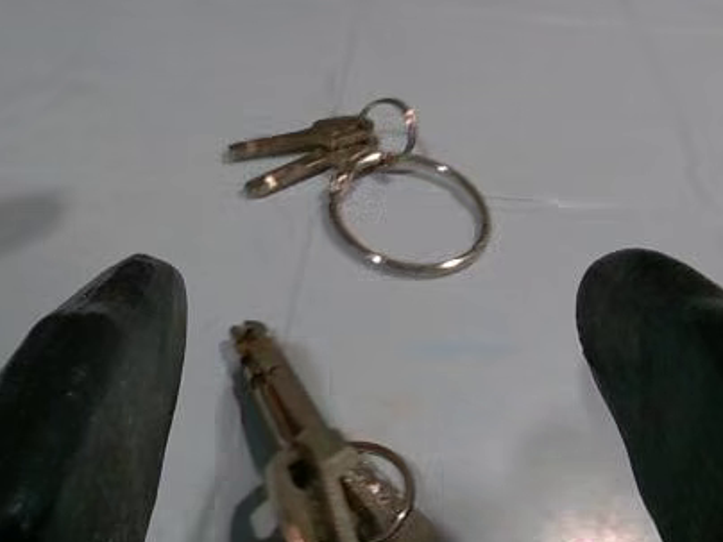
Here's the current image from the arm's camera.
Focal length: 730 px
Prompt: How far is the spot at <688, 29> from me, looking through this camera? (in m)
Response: ~0.288 metres

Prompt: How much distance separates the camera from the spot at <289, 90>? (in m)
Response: ~0.211 metres

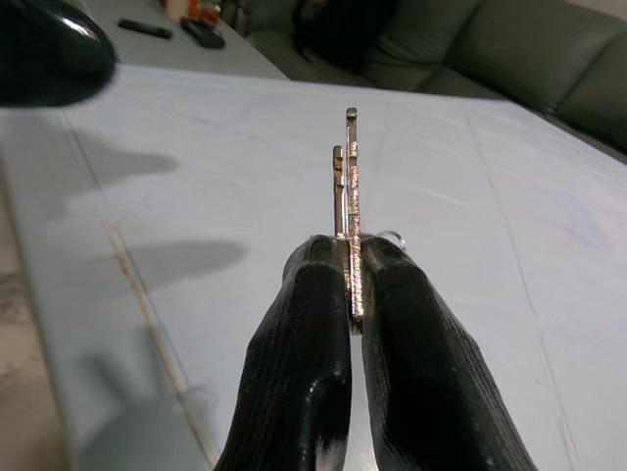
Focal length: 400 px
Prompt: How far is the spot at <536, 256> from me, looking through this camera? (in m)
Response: ~0.278 metres

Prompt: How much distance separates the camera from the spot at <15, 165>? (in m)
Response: ~0.193 metres

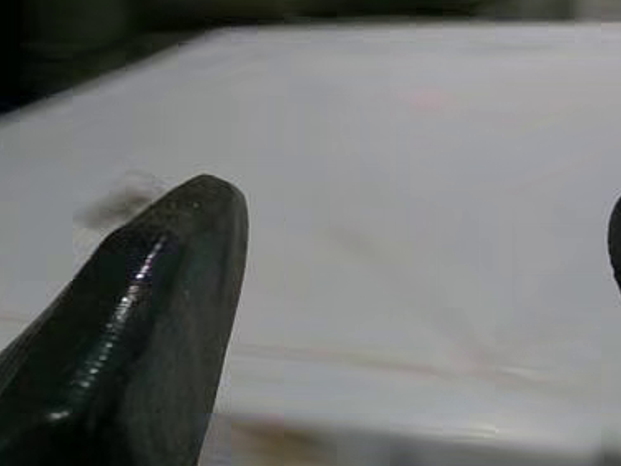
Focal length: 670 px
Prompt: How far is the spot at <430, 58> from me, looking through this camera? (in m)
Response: ~0.770 metres

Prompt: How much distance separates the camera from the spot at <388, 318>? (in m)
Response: ~0.274 metres

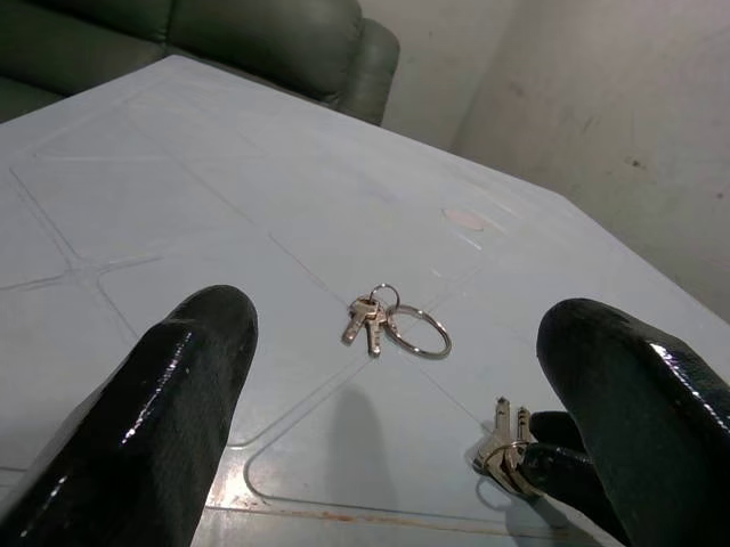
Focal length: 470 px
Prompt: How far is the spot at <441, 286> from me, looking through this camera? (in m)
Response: ~0.331 metres

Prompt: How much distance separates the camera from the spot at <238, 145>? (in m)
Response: ~0.441 metres

